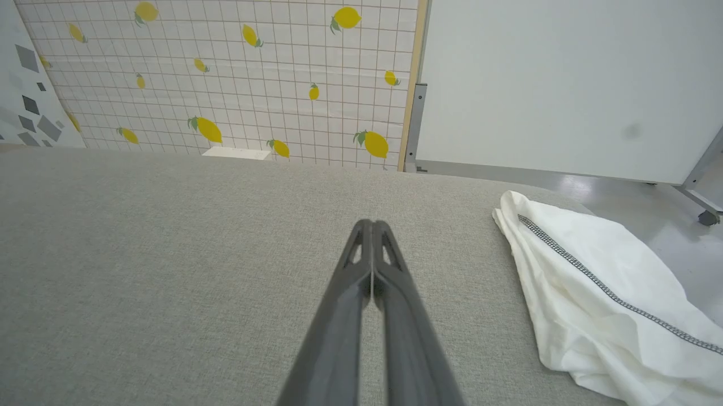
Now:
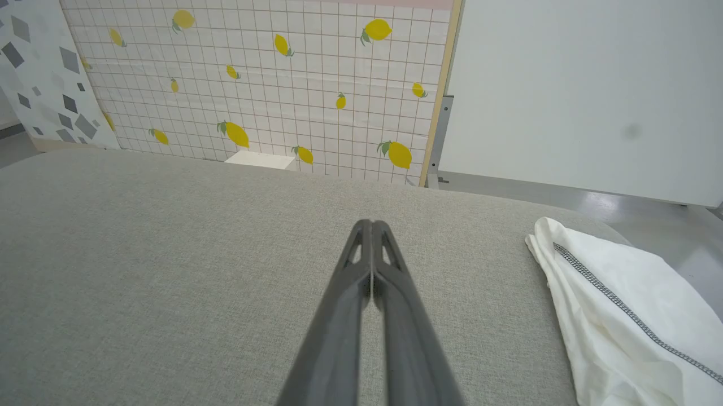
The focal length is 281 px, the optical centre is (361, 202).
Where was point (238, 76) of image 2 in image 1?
[207, 69]
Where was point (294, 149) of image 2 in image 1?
[269, 142]
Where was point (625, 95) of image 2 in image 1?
[590, 78]
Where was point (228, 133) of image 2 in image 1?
[200, 129]
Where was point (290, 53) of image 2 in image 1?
[259, 43]
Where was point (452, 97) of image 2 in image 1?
[425, 85]
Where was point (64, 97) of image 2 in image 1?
[24, 98]
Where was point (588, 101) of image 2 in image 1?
[555, 85]
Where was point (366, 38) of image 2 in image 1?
[336, 26]
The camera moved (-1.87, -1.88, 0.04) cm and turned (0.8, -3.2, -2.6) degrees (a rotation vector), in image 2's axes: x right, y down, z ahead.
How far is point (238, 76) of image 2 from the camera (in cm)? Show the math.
Same point in image 1: (207, 69)
Lens distortion: small
Without the rotation = (207, 69) rotated by (-0.8, 3.2, 2.6) degrees = (234, 71)
Parallax in y = 71 − 76 = -5 px, too small to triangulate
Depth ≈ 90.1 cm
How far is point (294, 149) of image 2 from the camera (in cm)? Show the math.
Same point in image 1: (269, 142)
Lens distortion: small
Without the rotation = (269, 142) rotated by (-0.8, 3.2, 2.6) degrees = (289, 143)
Parallax in y = 143 − 149 = -6 px, too small to triangulate
Depth ≈ 101.2 cm
